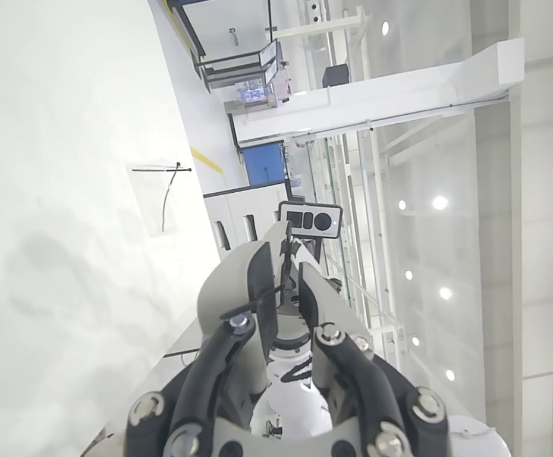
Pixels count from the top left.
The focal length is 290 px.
Given the point at (338, 112) and the point at (537, 301), return the one farther from the camera.
A) the point at (338, 112)
B) the point at (537, 301)
A

Along the viewing direction, how far away is the point at (412, 212)?
A) 14 ft
B) 4 ft
C) 6 ft
D) 9 ft
A

Given the point at (136, 53) and the point at (6, 2), return the one farther from the camera.
A) the point at (6, 2)
B) the point at (136, 53)
B

Which is the more distant of the point at (453, 159) and the point at (72, 287)?
A) the point at (72, 287)
B) the point at (453, 159)
B

What is the true 3D distance from the point at (72, 287) to the point at (338, 112)?
A) 26 ft
B) 13 ft
B

Length of the straight line joining the point at (537, 301) and the point at (412, 212)?
A) 13 ft
B) 7 ft
C) 2 ft
D) 4 ft
B

